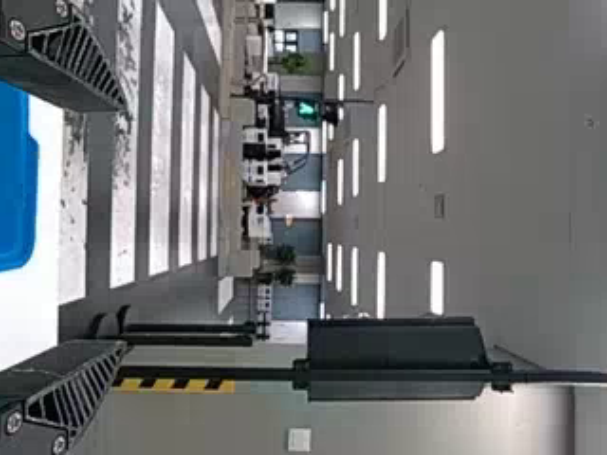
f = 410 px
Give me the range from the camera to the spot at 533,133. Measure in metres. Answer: roughly 2.615 m
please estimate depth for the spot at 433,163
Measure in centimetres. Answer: roughly 418.4 cm
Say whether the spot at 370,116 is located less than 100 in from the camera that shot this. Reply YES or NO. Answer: NO
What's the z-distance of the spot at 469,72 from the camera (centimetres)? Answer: roughly 346.5 cm
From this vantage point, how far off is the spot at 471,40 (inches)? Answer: roughly 134.7 in
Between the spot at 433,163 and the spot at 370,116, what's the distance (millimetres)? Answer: roughly 2391 mm
